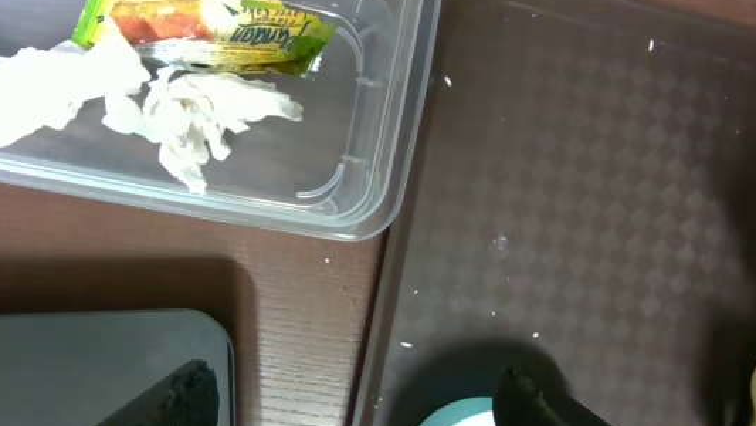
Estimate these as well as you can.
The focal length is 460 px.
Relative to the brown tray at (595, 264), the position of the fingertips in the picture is lower.
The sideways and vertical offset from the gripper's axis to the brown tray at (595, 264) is 151 mm right and 77 mm down.
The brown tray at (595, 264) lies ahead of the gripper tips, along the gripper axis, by 176 mm.
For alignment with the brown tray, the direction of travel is right.
